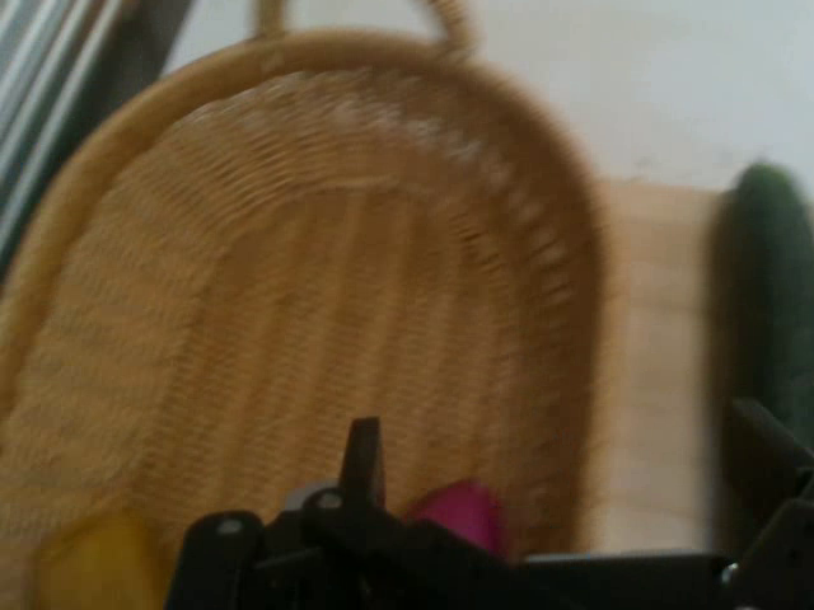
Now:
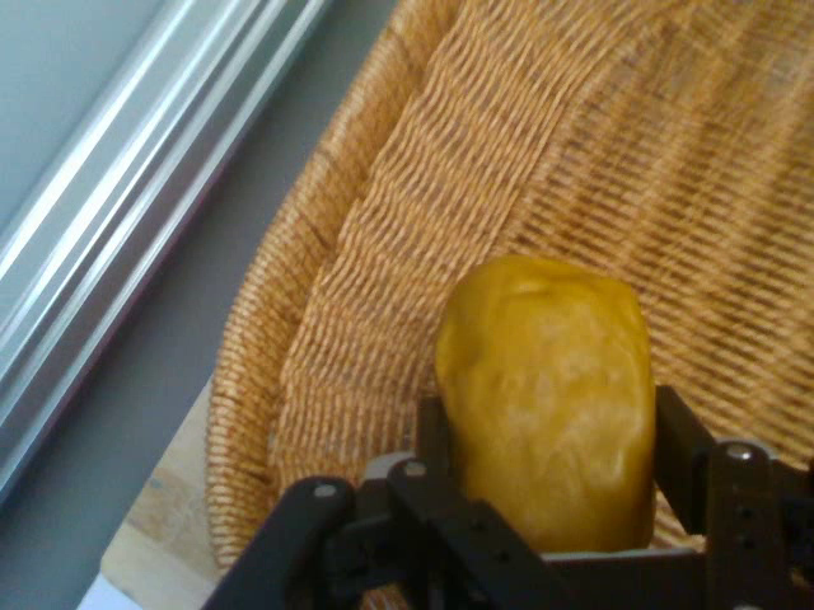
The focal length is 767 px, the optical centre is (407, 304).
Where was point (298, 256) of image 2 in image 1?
out of view
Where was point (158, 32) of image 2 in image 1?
out of view
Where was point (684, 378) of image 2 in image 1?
[277, 490]
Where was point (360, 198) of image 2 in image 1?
[9, 411]
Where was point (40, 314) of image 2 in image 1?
out of view
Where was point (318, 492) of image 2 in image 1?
on the gripper
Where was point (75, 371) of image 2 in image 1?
out of view
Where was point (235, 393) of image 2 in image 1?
out of view
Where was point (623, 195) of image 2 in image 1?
[227, 360]
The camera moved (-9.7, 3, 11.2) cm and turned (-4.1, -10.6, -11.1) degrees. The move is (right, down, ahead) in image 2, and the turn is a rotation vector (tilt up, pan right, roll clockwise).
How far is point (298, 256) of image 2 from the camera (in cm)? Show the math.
In image 1: out of view, so can't triangulate
Estimated depth ≈ 24.2 cm
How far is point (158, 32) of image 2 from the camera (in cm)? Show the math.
In image 1: out of view, so can't triangulate
Estimated depth ≈ 47.7 cm
